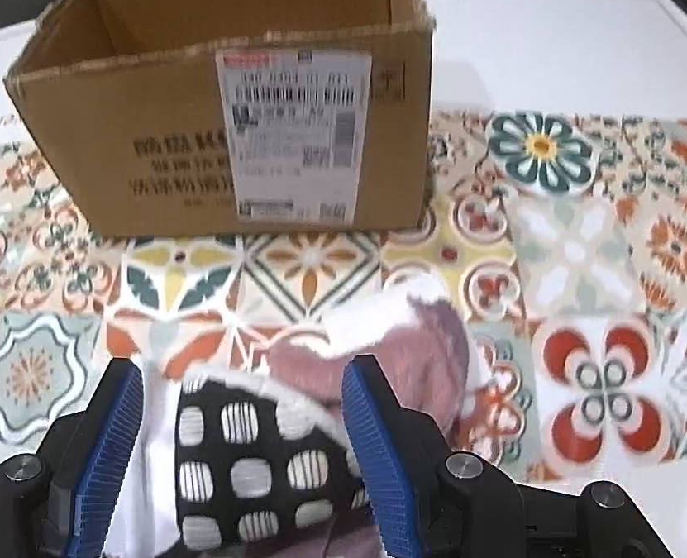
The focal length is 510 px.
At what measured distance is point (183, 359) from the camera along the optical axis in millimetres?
296

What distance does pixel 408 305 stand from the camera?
29.8 cm

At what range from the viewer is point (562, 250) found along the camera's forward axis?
1.075 ft

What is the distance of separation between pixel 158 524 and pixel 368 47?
0.254 meters

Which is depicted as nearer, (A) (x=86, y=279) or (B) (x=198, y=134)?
(B) (x=198, y=134)

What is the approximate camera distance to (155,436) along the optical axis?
0.264 m

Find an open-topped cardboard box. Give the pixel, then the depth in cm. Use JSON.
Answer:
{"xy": [234, 129], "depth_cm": 25.6}

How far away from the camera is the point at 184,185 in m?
0.294

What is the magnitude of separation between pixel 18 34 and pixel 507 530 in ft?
2.615

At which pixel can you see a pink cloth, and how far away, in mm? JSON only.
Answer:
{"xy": [424, 352], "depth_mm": 251}

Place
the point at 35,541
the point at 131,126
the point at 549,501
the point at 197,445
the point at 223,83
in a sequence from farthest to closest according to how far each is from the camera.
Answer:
the point at 131,126
the point at 223,83
the point at 197,445
the point at 549,501
the point at 35,541

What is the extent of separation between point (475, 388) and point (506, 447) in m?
0.038

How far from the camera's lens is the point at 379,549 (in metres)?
0.236

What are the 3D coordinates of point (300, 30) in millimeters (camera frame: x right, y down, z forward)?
(-27, -186, 350)

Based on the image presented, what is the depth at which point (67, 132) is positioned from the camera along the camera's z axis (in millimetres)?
251

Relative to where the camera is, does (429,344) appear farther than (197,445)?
Yes

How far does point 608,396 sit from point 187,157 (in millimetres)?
286

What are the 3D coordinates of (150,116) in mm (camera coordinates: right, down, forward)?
(-100, -86, 245)

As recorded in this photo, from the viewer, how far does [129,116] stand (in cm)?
24.5
